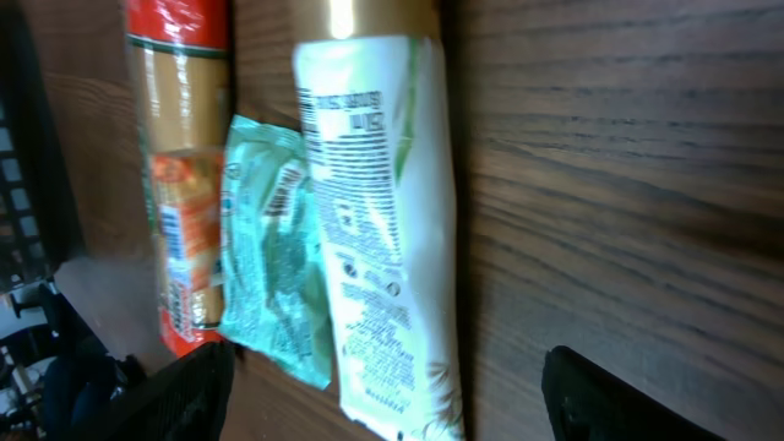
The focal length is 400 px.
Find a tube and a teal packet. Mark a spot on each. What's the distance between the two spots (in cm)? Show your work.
Tube: pixel (369, 53), depth ≈ 11.6 cm
Teal packet: pixel (276, 322), depth ≈ 20.1 cm
Difference across the image ≈ 11.3 cm
Depth difference = 20.1 − 11.6 = 8.5 cm
Straight-line distance = √(difference across the image² + depth difference²) = √(11.3² + 8.5²) = 14.1 cm
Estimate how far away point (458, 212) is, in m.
0.155
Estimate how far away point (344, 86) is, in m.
0.122
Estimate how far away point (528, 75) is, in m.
0.127
